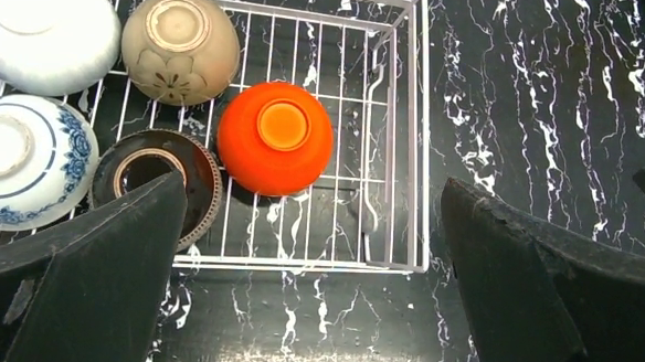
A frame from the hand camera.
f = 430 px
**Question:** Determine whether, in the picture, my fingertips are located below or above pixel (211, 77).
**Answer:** below

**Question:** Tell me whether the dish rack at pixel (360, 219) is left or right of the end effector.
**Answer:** right

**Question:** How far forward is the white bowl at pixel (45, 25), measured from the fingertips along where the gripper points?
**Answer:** 20.0 cm

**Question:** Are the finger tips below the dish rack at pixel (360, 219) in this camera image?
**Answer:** no

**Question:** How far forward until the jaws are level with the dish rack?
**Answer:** 14.5 cm

